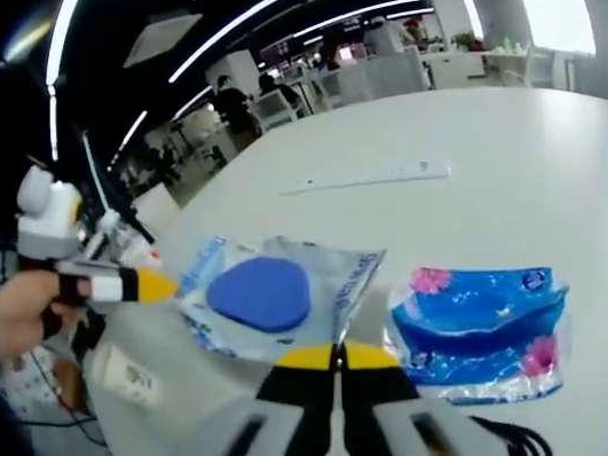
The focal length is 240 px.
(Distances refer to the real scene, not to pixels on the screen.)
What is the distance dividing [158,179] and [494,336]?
19.844ft

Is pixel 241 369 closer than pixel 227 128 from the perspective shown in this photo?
Yes

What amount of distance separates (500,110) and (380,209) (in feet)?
1.471

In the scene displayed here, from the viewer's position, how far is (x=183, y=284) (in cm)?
22.8

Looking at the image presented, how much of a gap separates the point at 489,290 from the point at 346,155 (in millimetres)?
386

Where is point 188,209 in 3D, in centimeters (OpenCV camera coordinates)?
(-37.0, -6.2, 70.0)

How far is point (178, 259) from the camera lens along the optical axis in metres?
0.454

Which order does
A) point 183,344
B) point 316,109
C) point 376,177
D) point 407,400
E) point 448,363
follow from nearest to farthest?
point 407,400 → point 448,363 → point 183,344 → point 376,177 → point 316,109

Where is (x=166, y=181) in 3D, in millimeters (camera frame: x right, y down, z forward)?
(-3283, -1103, 4949)

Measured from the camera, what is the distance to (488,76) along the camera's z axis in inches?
102.41

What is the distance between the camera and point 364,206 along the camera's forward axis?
0.309 m

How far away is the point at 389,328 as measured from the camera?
143 millimetres

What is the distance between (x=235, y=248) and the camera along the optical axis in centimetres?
26.2

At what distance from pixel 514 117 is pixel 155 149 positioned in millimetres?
6161

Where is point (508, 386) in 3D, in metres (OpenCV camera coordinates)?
(0.132, 0.106, 0.087)

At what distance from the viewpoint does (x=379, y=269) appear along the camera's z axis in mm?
221

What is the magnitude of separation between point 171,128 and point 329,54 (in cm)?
456.6

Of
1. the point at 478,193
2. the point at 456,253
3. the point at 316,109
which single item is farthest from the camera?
the point at 316,109

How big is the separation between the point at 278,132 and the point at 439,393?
100.2cm

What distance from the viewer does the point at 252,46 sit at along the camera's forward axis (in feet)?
14.966

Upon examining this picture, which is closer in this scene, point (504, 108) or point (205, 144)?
point (504, 108)

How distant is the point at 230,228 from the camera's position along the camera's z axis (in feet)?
1.440

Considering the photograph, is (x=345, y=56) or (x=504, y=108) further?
(x=345, y=56)
